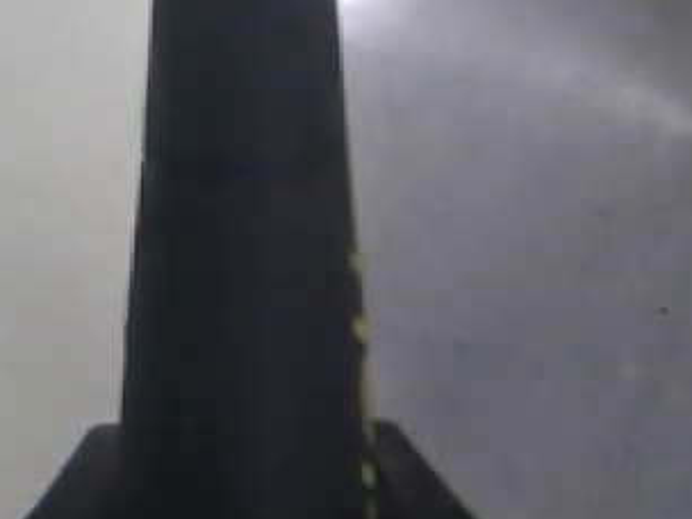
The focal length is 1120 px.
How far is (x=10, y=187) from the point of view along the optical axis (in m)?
0.321

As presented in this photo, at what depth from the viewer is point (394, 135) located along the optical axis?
0.232m

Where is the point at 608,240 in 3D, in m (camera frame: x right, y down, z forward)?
(0.045, -0.004, 0.202)

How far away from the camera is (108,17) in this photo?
1.035 ft

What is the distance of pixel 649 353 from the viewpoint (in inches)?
7.55

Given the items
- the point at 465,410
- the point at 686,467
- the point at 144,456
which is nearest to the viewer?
the point at 144,456

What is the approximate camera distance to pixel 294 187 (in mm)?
92

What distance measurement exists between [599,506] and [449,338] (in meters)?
0.040

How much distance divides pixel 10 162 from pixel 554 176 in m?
0.179

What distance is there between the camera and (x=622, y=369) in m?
0.193

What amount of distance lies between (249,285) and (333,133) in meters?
0.018

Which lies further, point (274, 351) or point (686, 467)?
point (686, 467)

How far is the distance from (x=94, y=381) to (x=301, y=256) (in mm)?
199

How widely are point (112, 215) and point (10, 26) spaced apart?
0.306ft

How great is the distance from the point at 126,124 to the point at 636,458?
0.546ft

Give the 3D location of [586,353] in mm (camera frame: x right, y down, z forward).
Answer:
(40, 16, 197)

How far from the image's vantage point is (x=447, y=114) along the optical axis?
22.7cm

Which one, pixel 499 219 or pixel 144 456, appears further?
pixel 499 219

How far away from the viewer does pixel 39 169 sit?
12.42 inches

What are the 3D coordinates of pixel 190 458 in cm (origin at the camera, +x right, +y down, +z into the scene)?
(-1.2, 1.5, 8.4)

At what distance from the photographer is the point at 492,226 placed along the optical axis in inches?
8.42

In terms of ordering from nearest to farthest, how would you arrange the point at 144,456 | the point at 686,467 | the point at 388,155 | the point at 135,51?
the point at 144,456, the point at 686,467, the point at 388,155, the point at 135,51

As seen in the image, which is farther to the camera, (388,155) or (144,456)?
(388,155)
